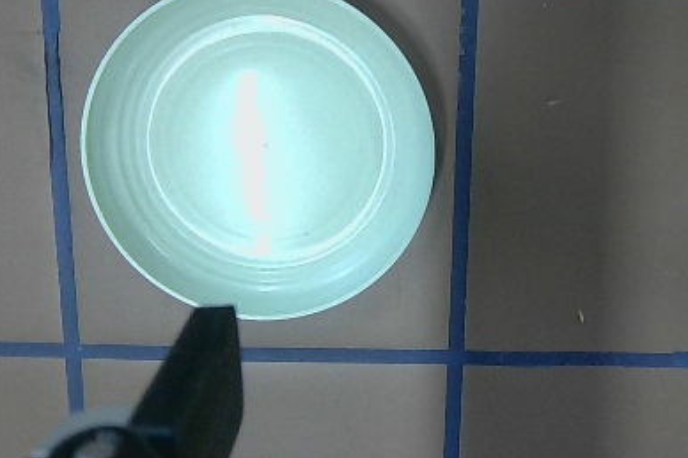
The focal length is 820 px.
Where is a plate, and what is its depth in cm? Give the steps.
Pixel: (259, 144)
Edge pixels: (84, 101), (430, 193)
Span in pixels = sqrt((430 - 84)^2 + (193 - 101)^2) = 358 px
Actual span ≈ 20.8 cm
Distance from the camera = focal length * actual span / span in pixels = 820 * 20.8 / 358 = 47.6 cm
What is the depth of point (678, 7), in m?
0.479
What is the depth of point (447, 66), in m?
0.483
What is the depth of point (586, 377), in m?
0.511
